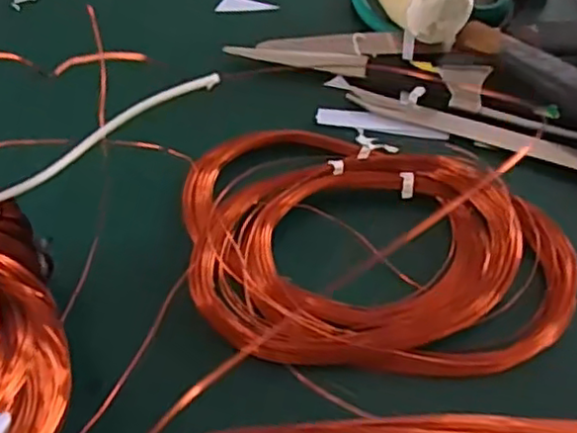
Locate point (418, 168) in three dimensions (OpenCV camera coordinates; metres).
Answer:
(0.071, -0.026, 0.367)

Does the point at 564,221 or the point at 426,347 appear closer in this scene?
the point at 426,347

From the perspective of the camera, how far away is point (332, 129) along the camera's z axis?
0.406m

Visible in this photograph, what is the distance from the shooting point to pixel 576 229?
37.6 cm

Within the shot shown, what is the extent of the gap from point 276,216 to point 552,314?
145 millimetres

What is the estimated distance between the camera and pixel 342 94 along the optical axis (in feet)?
1.384

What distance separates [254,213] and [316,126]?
8.5cm

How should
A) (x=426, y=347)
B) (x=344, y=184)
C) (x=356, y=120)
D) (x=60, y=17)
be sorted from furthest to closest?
(x=60, y=17)
(x=356, y=120)
(x=344, y=184)
(x=426, y=347)

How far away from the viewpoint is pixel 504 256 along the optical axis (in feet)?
1.094

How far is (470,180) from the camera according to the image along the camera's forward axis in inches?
14.00

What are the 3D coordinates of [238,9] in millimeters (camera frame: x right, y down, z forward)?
(-36, -149, 477)

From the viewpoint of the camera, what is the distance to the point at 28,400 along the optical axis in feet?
0.816

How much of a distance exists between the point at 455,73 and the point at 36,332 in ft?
0.938

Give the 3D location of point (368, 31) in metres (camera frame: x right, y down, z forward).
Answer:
(0.054, -0.126, 0.454)

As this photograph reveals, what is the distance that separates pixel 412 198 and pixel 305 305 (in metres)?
0.093

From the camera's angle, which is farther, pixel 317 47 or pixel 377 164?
pixel 317 47

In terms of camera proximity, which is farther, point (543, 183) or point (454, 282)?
point (543, 183)

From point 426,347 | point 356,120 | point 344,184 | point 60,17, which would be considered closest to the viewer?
point 426,347

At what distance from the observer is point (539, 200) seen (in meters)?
0.387

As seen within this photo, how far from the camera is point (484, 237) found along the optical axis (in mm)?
340

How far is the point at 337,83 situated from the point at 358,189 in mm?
92

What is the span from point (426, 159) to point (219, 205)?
11.7 cm

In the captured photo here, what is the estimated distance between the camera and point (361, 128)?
0.406 metres
